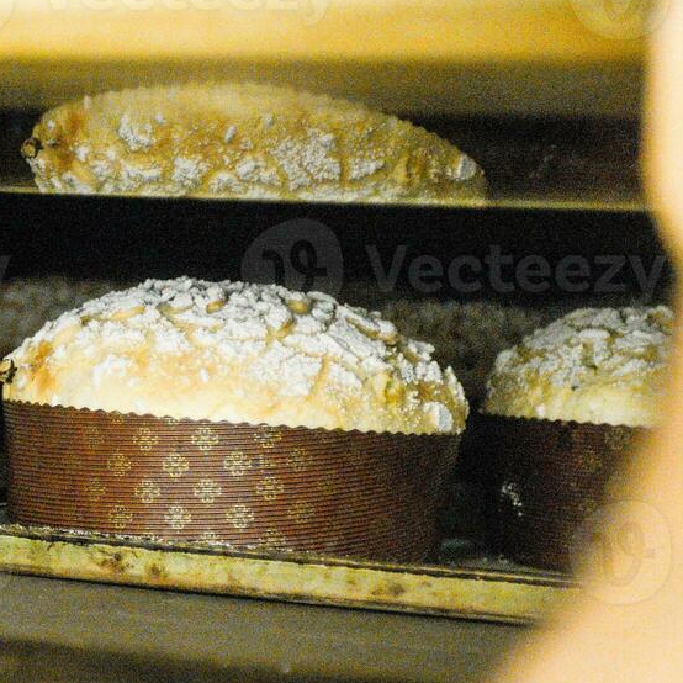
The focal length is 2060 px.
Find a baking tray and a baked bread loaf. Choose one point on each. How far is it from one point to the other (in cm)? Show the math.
Baking tray: pixel (243, 568), depth ≈ 93.4 cm
Baked bread loaf: pixel (238, 361), depth ≈ 96.5 cm
Difference across the image ≈ 9.3 cm
Depth difference = 96.5 − 93.4 = 3.1 cm
Straight-line distance = √(difference across the image² + depth difference²) = √(9.3² + 3.1²) = 9.8 cm
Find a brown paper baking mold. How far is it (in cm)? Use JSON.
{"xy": [227, 481], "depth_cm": 96.0}
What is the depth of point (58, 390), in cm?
99.2
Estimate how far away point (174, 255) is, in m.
1.212
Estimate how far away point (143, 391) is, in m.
0.968
